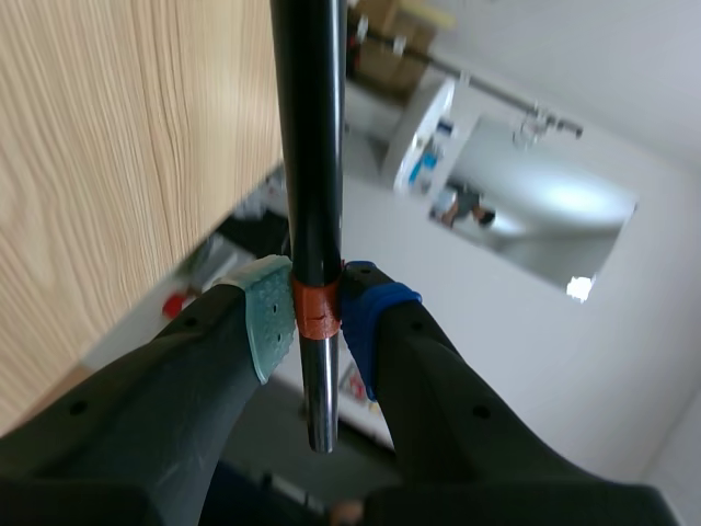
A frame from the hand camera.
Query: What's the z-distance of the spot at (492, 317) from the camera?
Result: 2.27 m
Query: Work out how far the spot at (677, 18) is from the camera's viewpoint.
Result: 1.31 m
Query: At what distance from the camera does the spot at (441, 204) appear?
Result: 2.28 m
